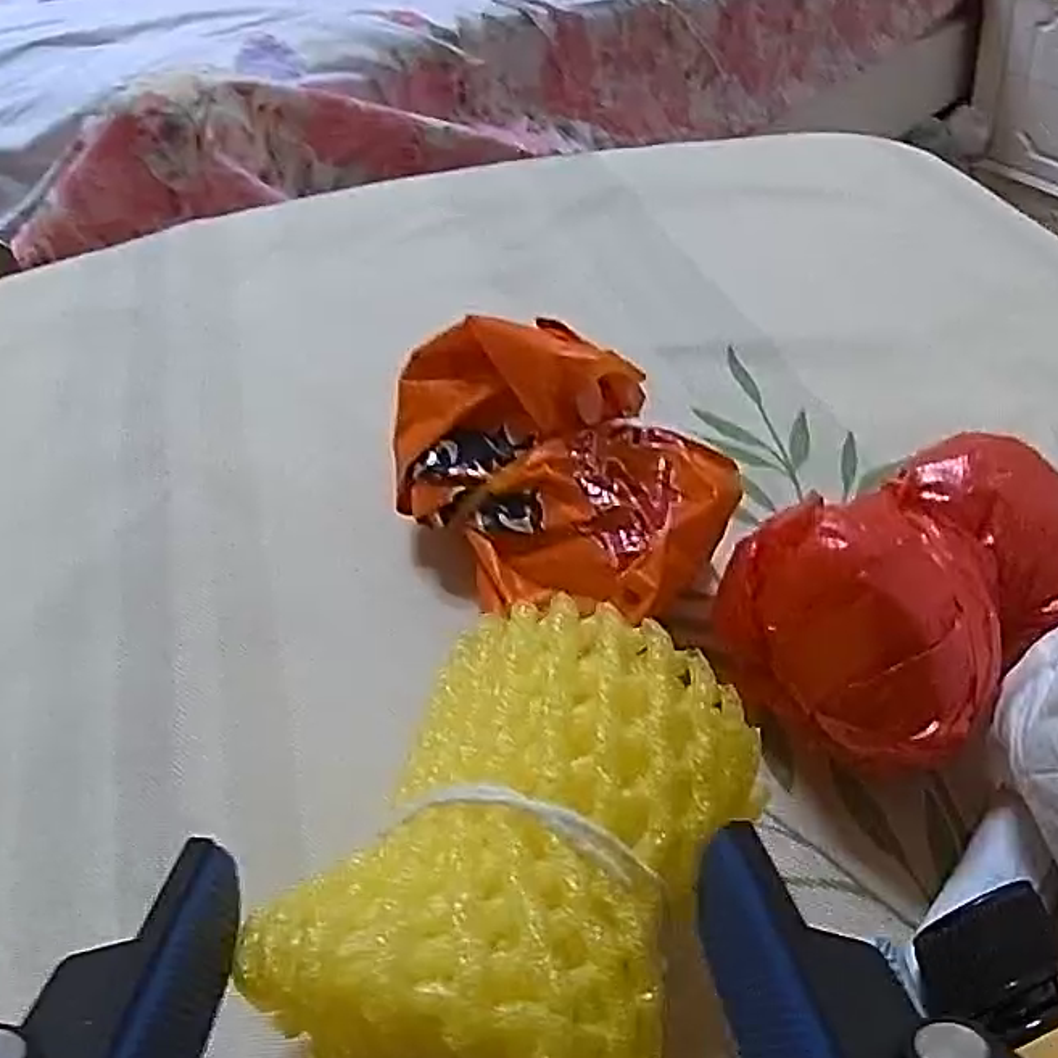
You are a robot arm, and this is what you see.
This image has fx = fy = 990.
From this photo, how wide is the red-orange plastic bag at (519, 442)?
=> 4.5 cm
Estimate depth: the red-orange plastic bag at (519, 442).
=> 18.0 cm
